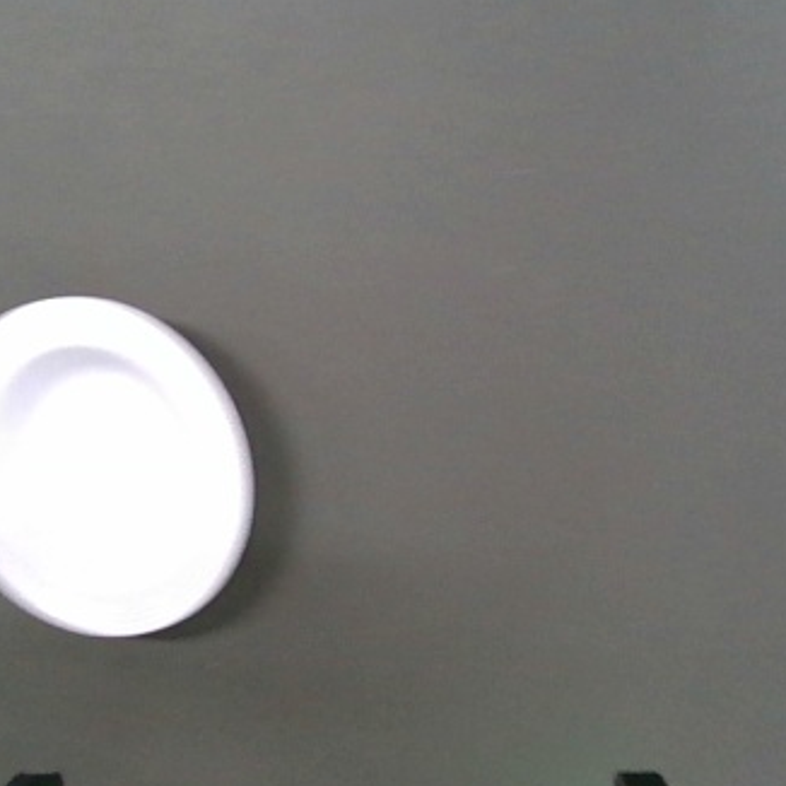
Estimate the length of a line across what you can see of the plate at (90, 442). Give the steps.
Actual size ≈ 21.7 cm
Edges: (92, 300), (92, 632)
Size in pixels = 632 - 300 = 332 px
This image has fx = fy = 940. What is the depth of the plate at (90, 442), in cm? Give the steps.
Distance = focal length · actual size / size in pixels = 940 · 21.7 / 332 = 61.4 cm
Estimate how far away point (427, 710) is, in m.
0.600
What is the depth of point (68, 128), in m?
0.578
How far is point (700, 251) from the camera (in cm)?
49.3
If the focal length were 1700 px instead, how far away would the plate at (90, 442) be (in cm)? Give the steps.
Distance = focal length · actual size / size in pixels = 1700 · 21.7 / 332 = 111.1 cm
